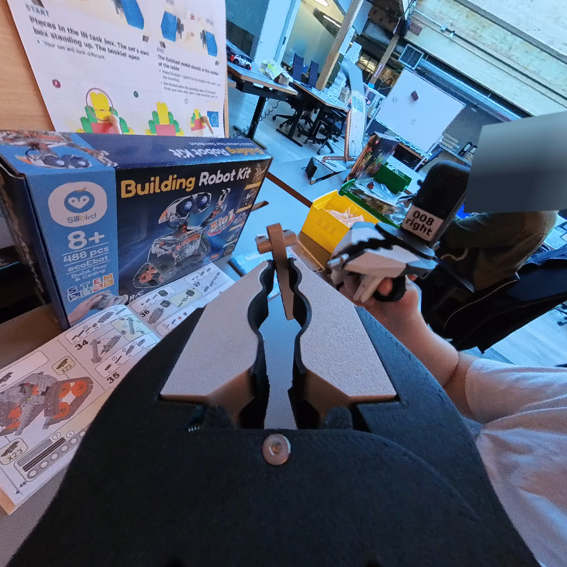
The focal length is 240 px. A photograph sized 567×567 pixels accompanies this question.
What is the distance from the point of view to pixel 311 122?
4.932m

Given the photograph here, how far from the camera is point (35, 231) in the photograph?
19.2 centimetres

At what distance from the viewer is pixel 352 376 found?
6.9 centimetres

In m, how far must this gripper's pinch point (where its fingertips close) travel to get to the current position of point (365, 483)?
0.121

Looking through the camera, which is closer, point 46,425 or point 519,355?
point 46,425

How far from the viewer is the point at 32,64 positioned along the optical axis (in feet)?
0.697

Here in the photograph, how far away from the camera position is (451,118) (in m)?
3.037

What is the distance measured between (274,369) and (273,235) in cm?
30.9

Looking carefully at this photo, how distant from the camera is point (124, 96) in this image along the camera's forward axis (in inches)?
11.22

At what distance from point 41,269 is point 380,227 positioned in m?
0.340

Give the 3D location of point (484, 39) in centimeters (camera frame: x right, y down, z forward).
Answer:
(402.7, -488.5, 476.7)

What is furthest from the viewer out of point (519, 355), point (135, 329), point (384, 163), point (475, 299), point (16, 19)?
point (519, 355)

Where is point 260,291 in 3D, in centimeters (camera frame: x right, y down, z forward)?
(-1.0, 0.4, 10.5)

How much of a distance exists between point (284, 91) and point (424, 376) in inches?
129.72

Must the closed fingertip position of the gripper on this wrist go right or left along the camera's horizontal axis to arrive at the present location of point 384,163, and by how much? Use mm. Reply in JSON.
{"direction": "right", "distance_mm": 649}

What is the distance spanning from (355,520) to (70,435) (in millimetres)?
331

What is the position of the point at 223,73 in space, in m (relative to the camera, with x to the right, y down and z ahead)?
(-0.102, -0.354, 0.401)

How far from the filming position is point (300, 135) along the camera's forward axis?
15.344 feet

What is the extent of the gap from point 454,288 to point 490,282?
167 millimetres

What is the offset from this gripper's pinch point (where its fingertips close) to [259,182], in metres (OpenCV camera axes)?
(-0.041, -0.163, 0.262)

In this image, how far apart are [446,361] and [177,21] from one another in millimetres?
638

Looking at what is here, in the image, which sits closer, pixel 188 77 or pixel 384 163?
pixel 188 77

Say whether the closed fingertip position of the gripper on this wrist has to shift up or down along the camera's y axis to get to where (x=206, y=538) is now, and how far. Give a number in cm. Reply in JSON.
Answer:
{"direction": "down", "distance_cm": 5.7}

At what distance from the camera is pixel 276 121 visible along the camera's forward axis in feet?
15.208

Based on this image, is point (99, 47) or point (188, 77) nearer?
point (99, 47)

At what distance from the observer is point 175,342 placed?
8.1cm

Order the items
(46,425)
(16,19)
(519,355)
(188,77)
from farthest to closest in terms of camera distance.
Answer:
(519,355)
(188,77)
(46,425)
(16,19)
